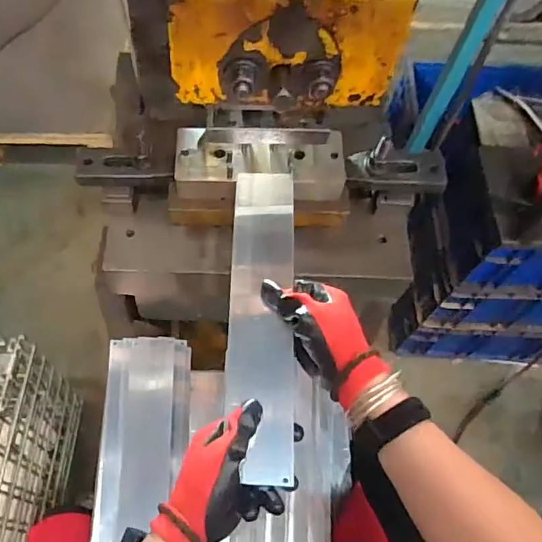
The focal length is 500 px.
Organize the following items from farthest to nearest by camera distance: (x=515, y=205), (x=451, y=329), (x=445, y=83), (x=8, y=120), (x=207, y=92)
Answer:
(x=8, y=120), (x=451, y=329), (x=445, y=83), (x=515, y=205), (x=207, y=92)

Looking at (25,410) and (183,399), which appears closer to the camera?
(183,399)

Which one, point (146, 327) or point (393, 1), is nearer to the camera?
point (393, 1)

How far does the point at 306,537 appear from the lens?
1.737 ft

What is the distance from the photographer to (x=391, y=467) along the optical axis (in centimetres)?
41.1

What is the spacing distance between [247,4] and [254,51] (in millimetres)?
36

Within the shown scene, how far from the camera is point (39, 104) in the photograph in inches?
57.93

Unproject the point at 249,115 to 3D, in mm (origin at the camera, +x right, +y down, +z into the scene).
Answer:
(-26, -146, 513)

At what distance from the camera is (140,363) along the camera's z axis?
25.07 inches

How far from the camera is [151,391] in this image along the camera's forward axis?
0.613 meters

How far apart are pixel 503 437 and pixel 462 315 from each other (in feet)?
1.152

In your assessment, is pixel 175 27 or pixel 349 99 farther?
pixel 349 99

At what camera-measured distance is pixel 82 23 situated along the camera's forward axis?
4.699 feet

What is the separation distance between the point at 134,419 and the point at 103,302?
0.229 metres

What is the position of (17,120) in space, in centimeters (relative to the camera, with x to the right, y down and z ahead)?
(-75.9, -43.7, 145.5)

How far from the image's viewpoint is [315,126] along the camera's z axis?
515 millimetres

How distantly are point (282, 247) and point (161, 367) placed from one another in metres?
0.244

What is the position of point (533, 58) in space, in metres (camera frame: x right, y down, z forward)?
(0.862, -0.693, 1.959)

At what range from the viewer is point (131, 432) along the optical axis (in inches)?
23.36

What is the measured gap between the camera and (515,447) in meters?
1.191

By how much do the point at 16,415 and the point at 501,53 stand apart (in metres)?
2.051

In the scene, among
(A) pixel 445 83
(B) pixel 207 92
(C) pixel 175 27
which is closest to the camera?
(C) pixel 175 27

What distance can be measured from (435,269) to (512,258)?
17.9 cm
